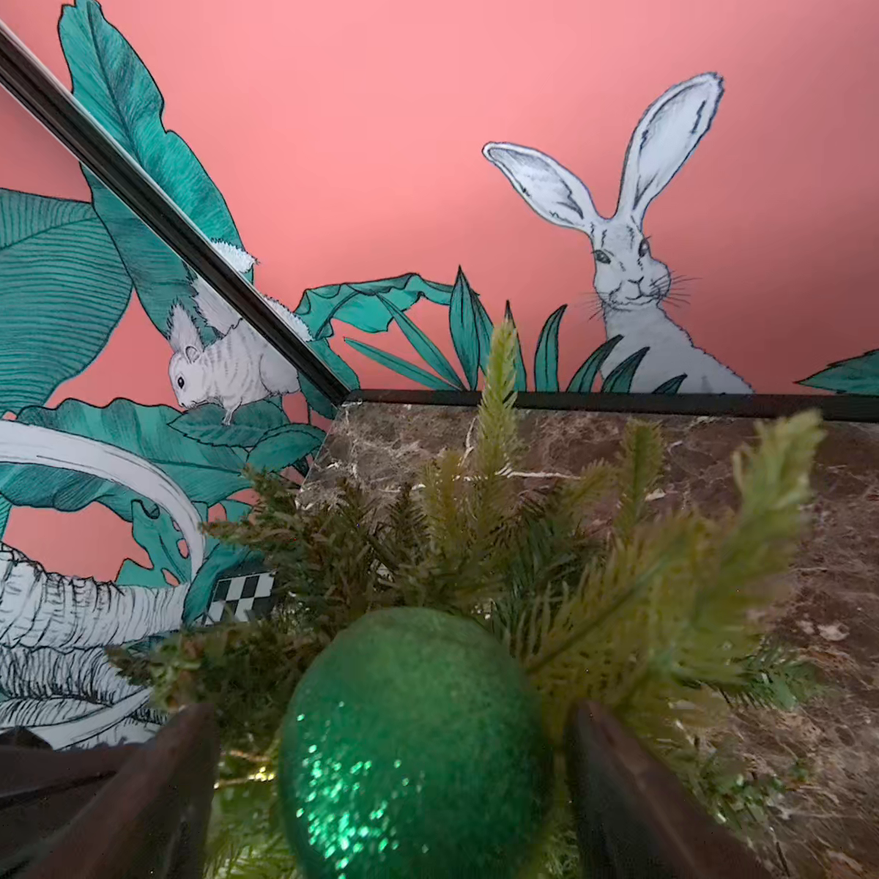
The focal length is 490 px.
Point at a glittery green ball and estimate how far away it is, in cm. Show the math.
Pixel: (416, 748)
Edges: (282, 743), (548, 743)
Size in pixels = 548 − 282 = 266 px
Actual size ≈ 5.1 cm
Depth = focal length × actual size / size in pixels = 490 × 5.1 / 266 = 9.4 cm
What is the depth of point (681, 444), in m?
0.48
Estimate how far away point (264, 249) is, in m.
0.66
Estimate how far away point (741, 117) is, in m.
0.31
